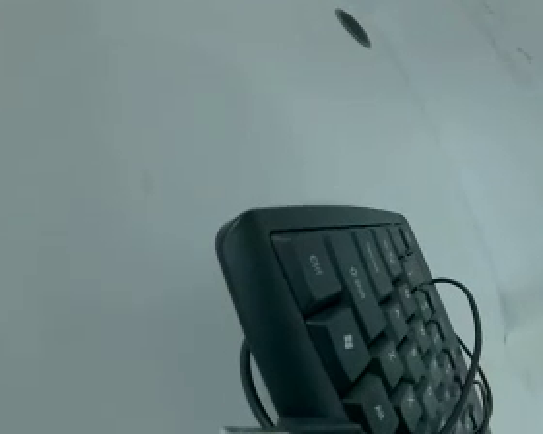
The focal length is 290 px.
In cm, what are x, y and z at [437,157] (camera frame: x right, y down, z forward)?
(22.5, -9.7, 38.2)

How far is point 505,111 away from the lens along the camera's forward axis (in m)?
0.34

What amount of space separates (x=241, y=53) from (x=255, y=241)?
178mm

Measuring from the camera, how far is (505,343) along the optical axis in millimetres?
298

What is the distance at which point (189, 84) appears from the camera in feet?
0.56

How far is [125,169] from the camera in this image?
130 mm

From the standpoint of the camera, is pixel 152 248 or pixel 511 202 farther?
pixel 511 202

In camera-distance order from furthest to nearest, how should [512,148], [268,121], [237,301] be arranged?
[512,148]
[268,121]
[237,301]

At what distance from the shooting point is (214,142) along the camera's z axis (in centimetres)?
16.2

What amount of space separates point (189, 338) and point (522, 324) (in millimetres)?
480

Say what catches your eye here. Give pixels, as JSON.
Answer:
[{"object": "keyboard", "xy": [353, 320]}]

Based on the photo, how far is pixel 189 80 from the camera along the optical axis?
0.567ft

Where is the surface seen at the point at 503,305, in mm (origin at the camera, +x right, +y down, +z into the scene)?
(348, 118, 338)

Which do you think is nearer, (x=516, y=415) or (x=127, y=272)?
(x=127, y=272)

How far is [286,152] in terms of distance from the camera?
0.633 ft

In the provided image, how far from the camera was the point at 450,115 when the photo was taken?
1.334 feet

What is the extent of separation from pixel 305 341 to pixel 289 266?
0.074ft
